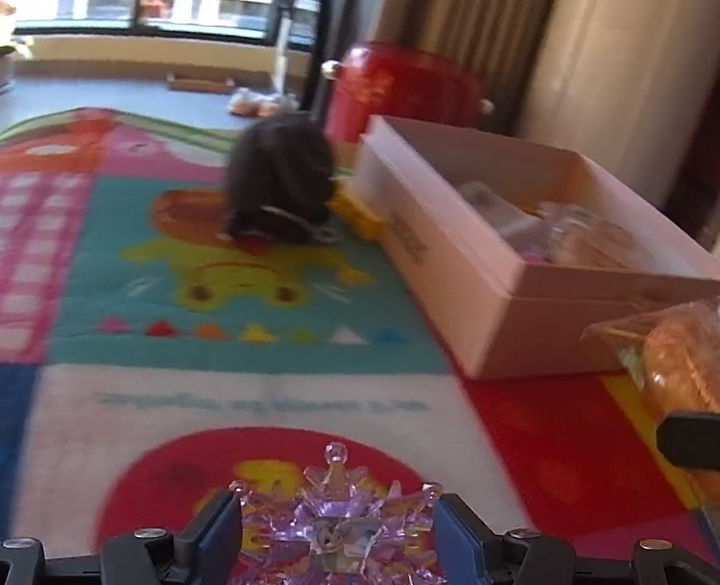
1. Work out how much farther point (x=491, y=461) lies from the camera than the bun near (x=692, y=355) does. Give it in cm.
6.8cm
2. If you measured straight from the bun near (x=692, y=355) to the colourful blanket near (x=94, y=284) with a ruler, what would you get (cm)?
26.4cm
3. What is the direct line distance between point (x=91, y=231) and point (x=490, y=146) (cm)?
28.7cm
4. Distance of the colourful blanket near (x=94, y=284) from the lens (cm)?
28.0cm
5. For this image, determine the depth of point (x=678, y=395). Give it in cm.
17.3cm
